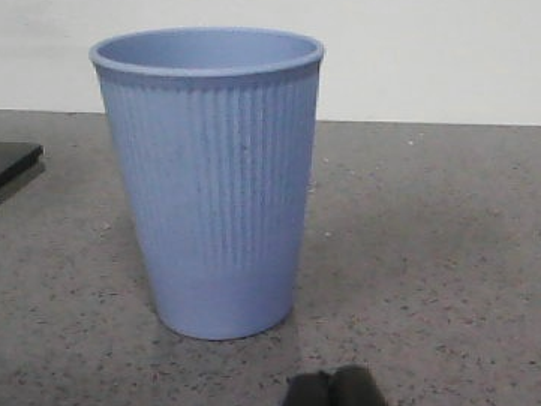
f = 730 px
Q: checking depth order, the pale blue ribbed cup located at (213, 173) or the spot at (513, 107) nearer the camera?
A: The pale blue ribbed cup located at (213, 173)
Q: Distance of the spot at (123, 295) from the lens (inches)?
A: Approx. 12.6 inches
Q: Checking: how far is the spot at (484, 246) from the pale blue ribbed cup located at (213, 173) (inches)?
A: Approx. 6.6 inches
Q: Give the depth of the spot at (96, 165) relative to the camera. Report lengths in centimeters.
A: Approx. 47.5 centimeters
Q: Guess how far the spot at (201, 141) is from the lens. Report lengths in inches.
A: Approx. 9.5 inches
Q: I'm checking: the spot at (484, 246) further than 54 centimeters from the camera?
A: Nope
